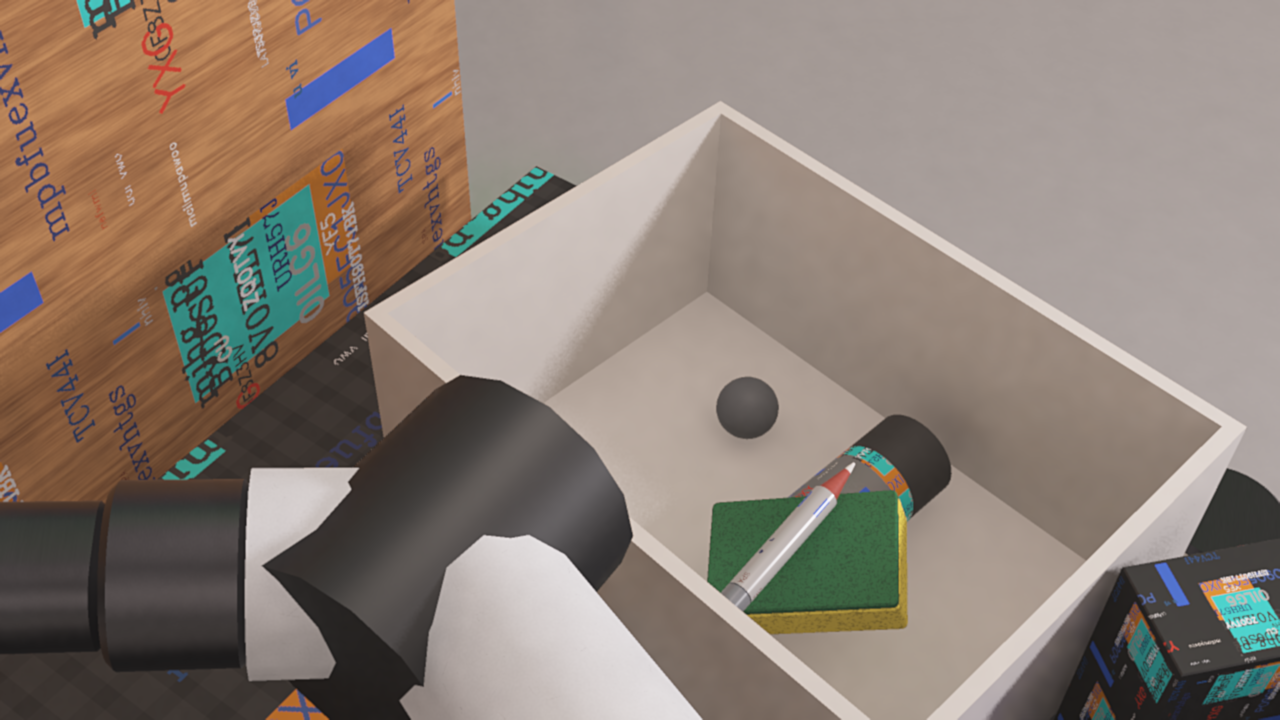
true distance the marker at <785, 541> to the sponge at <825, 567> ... 30 millimeters
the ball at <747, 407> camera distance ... 983 millimeters
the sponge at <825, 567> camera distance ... 821 millimeters
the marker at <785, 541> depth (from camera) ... 810 millimeters
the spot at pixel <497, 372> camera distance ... 969 millimeters
